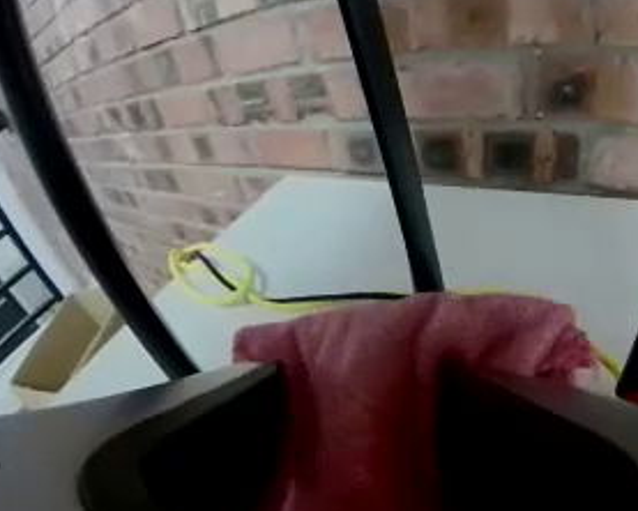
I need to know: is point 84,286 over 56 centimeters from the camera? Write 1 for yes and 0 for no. 1
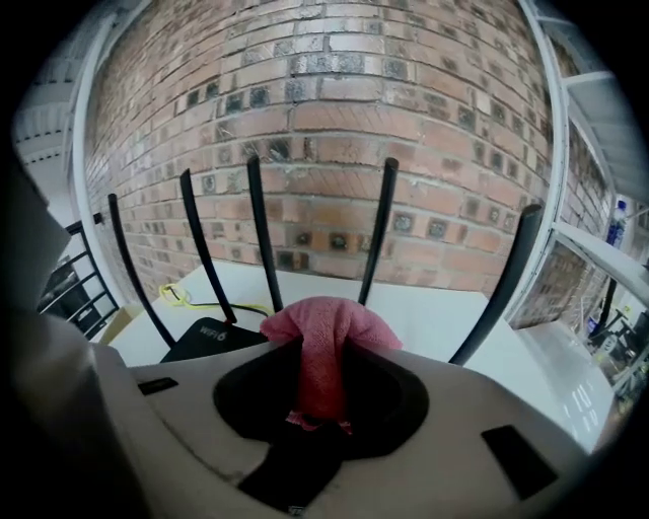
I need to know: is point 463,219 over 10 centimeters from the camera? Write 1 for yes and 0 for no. 1
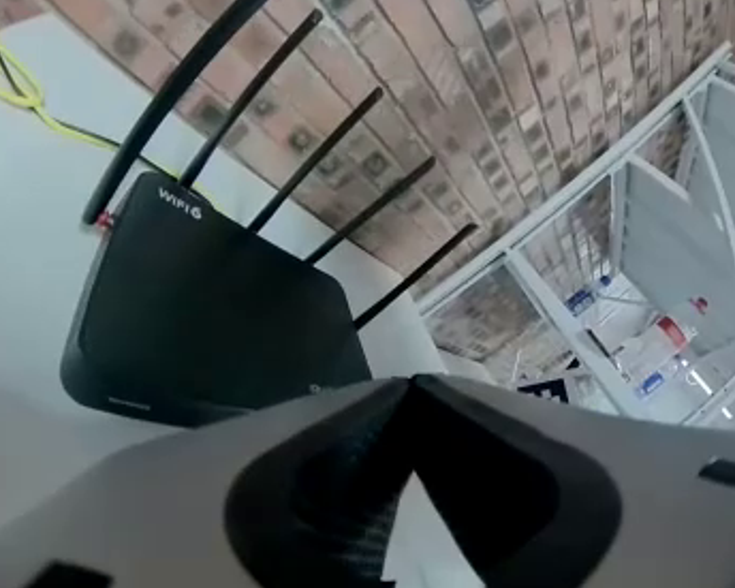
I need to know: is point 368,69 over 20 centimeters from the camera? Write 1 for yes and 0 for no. 1
